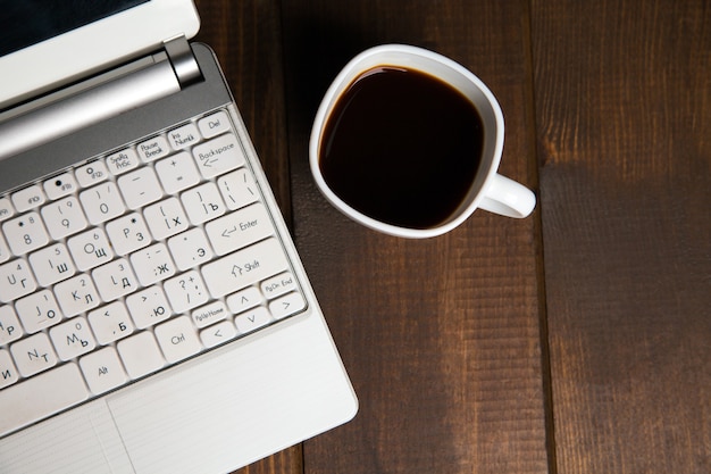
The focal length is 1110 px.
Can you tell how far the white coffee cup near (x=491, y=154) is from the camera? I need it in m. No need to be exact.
Around 0.45 meters.
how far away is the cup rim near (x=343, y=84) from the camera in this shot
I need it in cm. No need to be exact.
Around 46 centimeters.
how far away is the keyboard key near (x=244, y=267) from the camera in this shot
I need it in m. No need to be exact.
Around 0.45 meters.
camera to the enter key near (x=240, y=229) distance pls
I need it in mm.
Around 452 millimeters.
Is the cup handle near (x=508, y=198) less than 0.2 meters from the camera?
No.
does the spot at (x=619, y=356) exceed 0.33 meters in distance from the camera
Yes.
